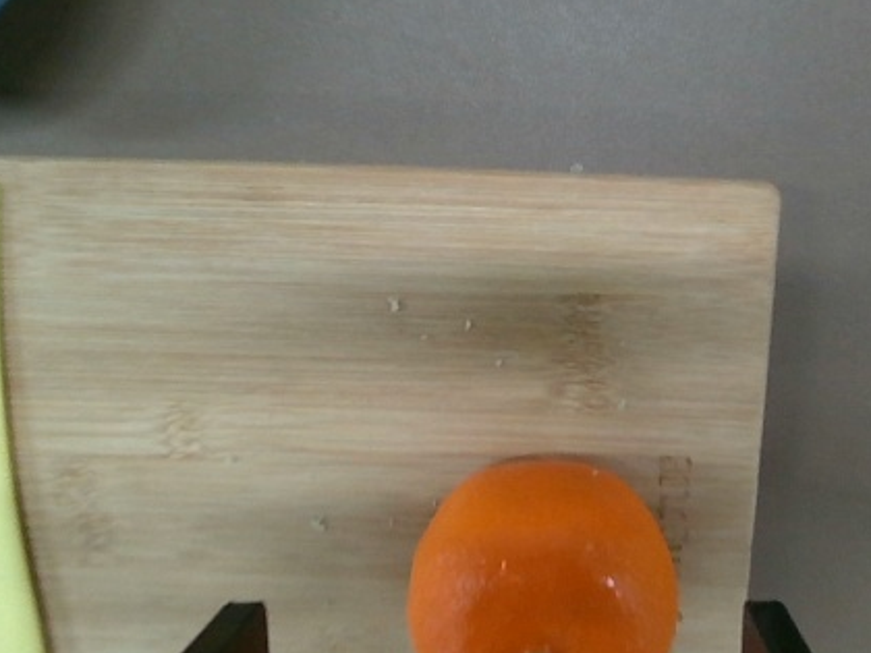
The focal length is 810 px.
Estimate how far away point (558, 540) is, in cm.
20.4
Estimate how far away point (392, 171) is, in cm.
23.3
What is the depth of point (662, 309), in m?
0.240
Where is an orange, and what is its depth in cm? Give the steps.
Location: (546, 598)
Opposite edges: (415, 650), (667, 542)
Apparent span = √((667 − 415)² + (650 − 542)²) = 274 px
Real span ≈ 7.2 cm
Distance from the camera = focal length × real span / apparent span = 810 × 7.2 / 274 = 21.3 cm
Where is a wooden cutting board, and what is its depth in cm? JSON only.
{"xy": [305, 392], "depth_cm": 24.4}
